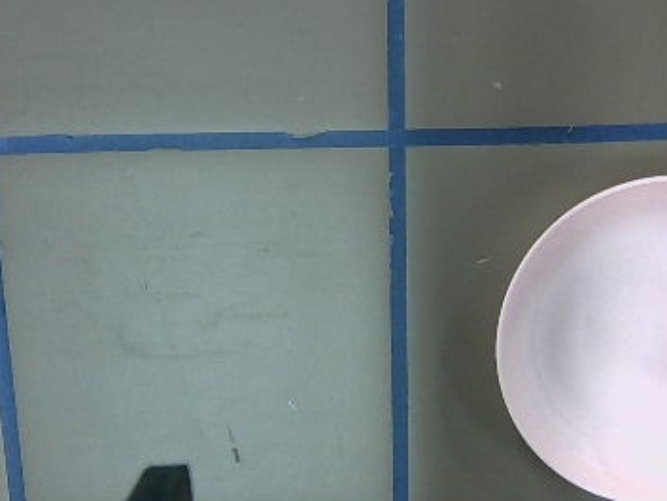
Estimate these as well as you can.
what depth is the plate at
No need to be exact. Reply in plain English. Looking through the camera, the plate is about 53 cm away.
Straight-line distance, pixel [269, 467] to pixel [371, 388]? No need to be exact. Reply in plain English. Pixel [371, 388] lies at a distance from pixel [269, 467] of about 8 cm.
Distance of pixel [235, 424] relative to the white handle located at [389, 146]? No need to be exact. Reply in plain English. This image doesn't seem to have a white handle in it.
